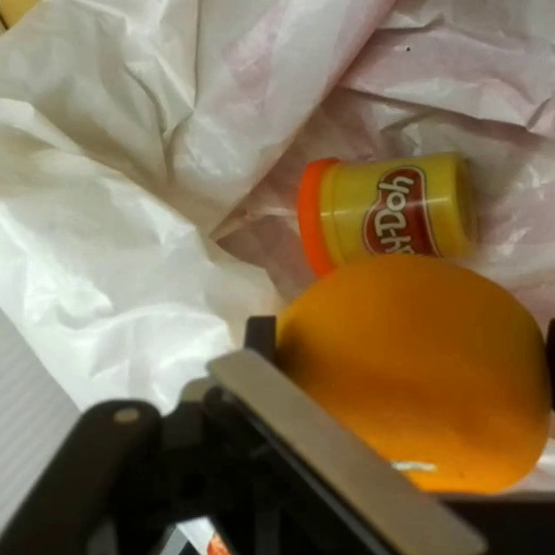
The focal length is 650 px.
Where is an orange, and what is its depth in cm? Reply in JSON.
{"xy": [408, 338], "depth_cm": 13.6}
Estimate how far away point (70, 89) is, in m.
0.223
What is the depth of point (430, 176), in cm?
22.0
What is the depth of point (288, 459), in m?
0.093
